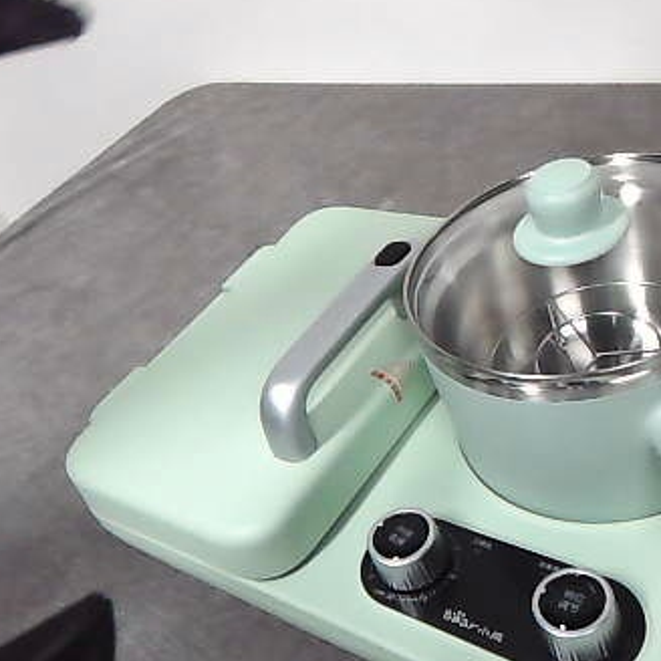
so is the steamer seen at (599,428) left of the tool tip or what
no
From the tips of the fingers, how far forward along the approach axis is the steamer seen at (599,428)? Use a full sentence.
The steamer seen at (599,428) lies ahead of the gripper tips, along the gripper axis, by 226 millimetres.
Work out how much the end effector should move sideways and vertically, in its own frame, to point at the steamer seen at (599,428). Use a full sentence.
To line the gripper up with the steamer seen at (599,428) in its own frame, it should move 77 millimetres to the right and 67 millimetres down.
